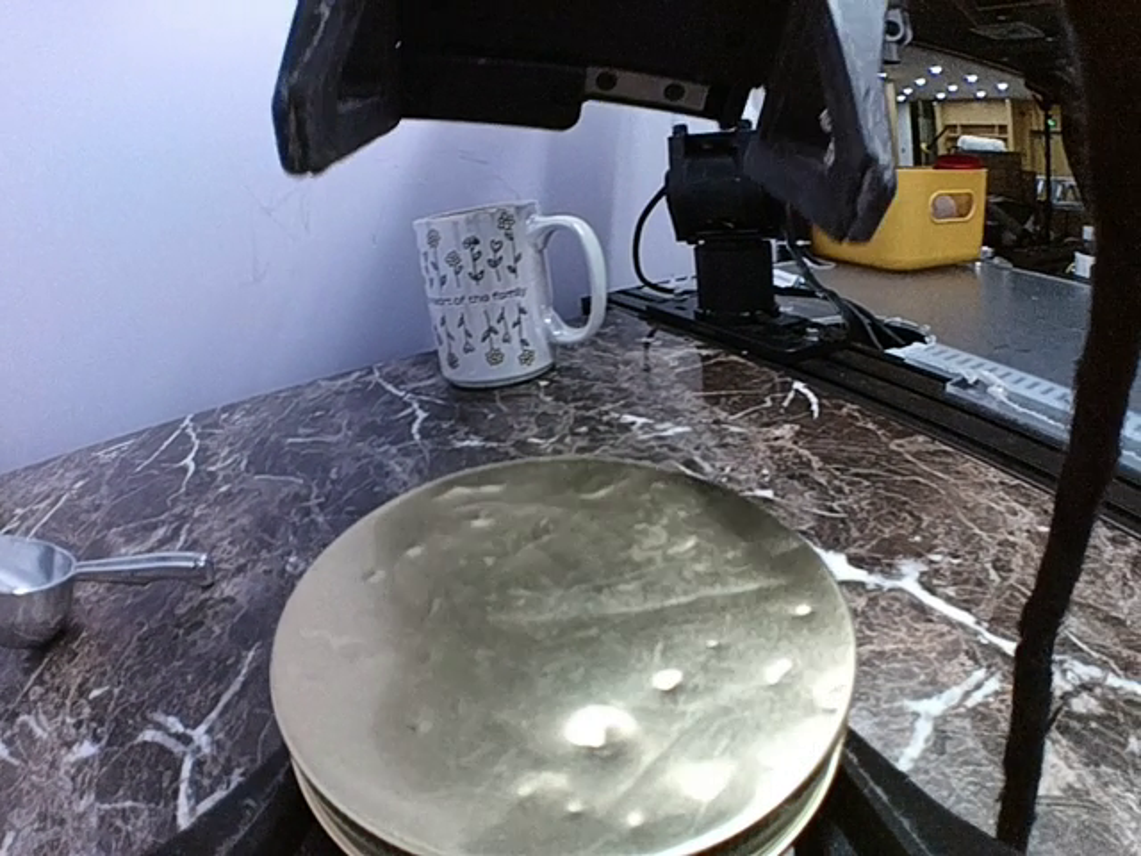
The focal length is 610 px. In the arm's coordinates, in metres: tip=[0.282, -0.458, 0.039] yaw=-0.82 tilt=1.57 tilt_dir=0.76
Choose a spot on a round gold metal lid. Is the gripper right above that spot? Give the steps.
Round gold metal lid: at (553, 655)
Spot straight below the gripper: (571, 755)
Gap right in the image: about 0.000 m
Gap up in the image: about -0.007 m (as if seen from straight overhead; perspective puts the point's pixel above the landing spot)
Image right, in the arm's axes = (cos(yaw), sin(yaw)) = (cos(-0.82), sin(-0.82)) = (0.682, -0.731)
Image up, in the arm's axes = (-sin(yaw), cos(yaw)) = (0.731, 0.682)
Move = gap right * image right + gap up * image up = 0.000 * (0.682, -0.731) + (-0.007) * (0.731, 0.682) = (-0.005, -0.005) m
Target = tip + move = (0.282, -0.458) + (-0.005, -0.005) = (0.277, -0.463) m
Length of the move = sqrt((-0.005)^2 + (-0.005)^2) = 0.007 m
Lined up (within 0.02 m)? 0.007 < 0.02, so yes
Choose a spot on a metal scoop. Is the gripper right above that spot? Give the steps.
Metal scoop: at (41, 575)
Spot straight below the gripper: (571, 755)
Gap right in the image: about -0.237 m
Gap up in the image: about 0.091 m
Image right, in the arm's axes = (cos(yaw), sin(yaw)) = (cos(-0.82), sin(-0.82)) = (0.682, -0.731)
Image up, in the arm's axes = (-sin(yaw), cos(yaw)) = (0.731, 0.682)
Move = gap right * image right + gap up * image up = -0.237 * (0.682, -0.731) + 0.091 * (0.731, 0.682) = (-0.095, 0.235) m
Target = tip + move = (0.282, -0.458) + (-0.095, 0.235) = (0.187, -0.223) m
Length of the move = sqrt((-0.095)^2 + 0.235^2) = 0.253 m
Lined up (within 0.02 m)? 0.253 >= 0.02, so no
